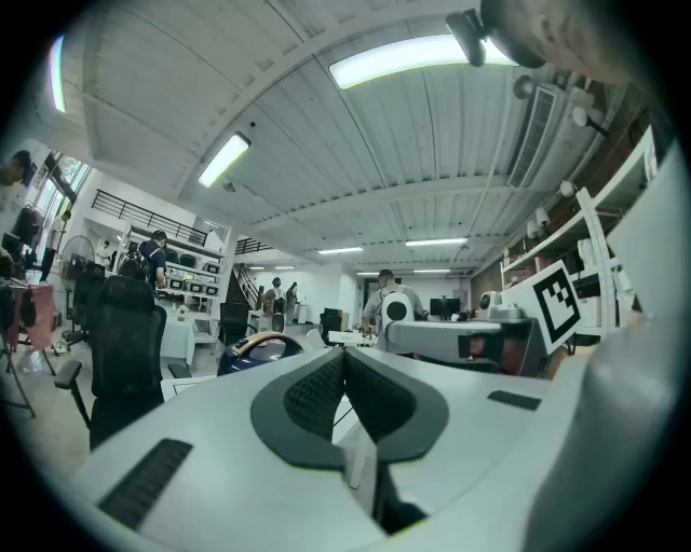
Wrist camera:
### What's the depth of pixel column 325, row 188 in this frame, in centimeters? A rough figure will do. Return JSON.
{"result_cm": 225}

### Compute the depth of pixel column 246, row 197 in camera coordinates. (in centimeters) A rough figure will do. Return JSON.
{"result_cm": 249}

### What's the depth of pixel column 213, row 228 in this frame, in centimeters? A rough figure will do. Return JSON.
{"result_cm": 649}

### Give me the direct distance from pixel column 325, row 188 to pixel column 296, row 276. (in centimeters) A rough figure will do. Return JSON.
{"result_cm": 366}

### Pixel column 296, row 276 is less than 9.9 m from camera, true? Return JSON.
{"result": true}

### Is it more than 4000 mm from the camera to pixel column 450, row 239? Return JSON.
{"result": false}

